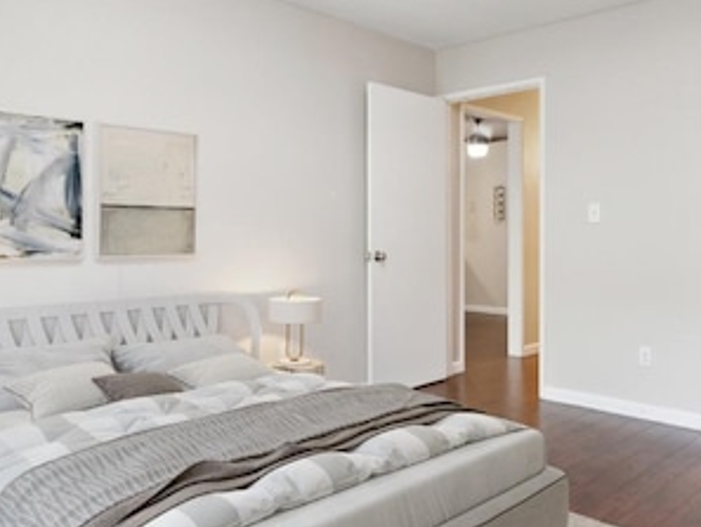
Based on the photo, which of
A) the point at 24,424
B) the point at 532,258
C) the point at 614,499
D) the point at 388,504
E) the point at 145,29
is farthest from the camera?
the point at 532,258

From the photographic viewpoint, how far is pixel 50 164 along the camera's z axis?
11.3 ft

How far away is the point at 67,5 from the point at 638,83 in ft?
11.2

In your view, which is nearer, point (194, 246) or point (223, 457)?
point (223, 457)

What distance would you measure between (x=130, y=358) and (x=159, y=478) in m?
1.42

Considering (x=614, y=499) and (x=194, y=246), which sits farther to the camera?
(x=194, y=246)

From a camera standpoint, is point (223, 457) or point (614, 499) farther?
point (614, 499)

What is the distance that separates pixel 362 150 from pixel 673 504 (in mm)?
3070

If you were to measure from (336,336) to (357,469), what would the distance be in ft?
9.05

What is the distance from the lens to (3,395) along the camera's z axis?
9.24ft

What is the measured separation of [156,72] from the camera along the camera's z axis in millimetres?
3825

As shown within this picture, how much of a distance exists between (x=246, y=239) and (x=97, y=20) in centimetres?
149

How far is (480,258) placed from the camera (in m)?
9.81

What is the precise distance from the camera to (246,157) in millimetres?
4262

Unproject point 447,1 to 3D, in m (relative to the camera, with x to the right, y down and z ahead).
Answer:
(0.65, -1.73, 4.25)

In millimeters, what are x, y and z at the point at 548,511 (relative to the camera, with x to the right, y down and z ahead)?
(737, 902, 2460)

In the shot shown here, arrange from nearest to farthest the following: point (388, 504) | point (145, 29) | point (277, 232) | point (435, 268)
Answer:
point (388, 504), point (145, 29), point (277, 232), point (435, 268)

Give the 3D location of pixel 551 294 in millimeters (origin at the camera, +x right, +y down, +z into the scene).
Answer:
(1467, 213, 4755)

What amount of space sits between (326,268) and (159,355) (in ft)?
5.45

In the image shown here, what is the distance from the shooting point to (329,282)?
4.75 m

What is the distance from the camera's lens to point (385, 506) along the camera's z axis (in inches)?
76.7

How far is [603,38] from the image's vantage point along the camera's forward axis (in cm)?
436

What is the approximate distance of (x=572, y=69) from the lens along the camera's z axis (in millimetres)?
4547
